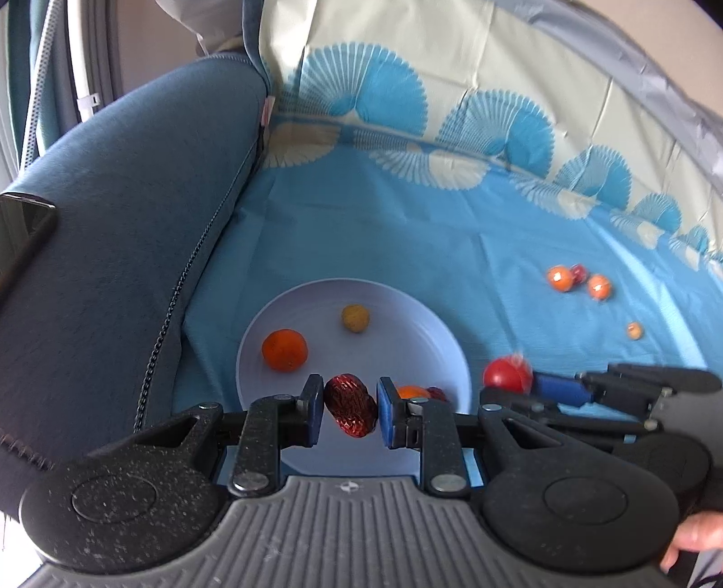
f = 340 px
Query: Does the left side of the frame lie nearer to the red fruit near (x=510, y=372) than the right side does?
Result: no
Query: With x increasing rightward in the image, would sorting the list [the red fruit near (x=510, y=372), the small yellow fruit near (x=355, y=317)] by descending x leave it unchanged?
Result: yes
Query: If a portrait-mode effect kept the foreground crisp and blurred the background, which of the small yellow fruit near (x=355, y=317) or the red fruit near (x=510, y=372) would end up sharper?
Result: the red fruit
